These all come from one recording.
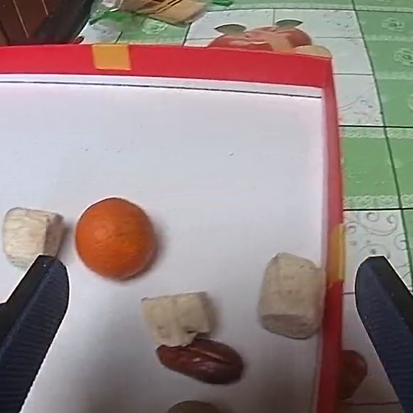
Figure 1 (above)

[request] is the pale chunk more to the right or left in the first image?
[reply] Right
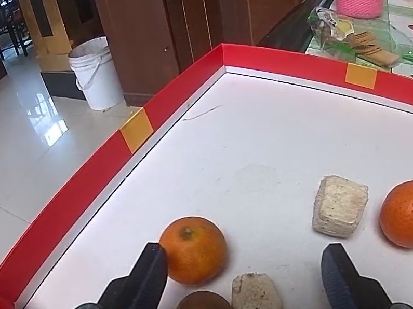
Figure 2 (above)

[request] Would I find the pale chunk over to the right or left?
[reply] Right
